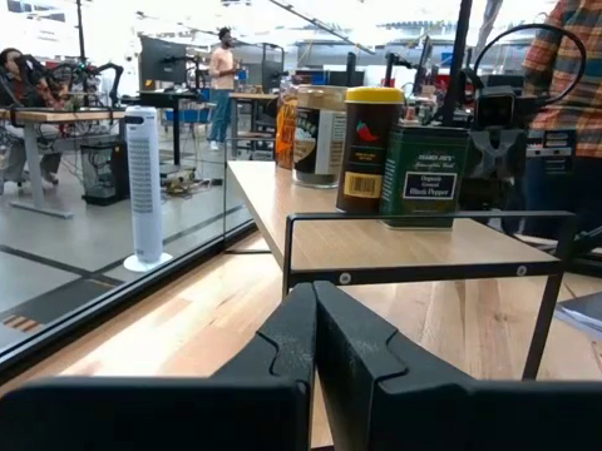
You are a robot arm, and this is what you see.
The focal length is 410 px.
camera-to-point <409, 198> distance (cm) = 31.8
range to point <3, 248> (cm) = 252.1
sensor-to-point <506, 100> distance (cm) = 53.1
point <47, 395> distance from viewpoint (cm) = 3.3
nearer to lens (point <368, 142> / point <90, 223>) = point <368, 142>
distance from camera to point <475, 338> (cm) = 44.6
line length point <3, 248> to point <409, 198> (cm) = 300.2
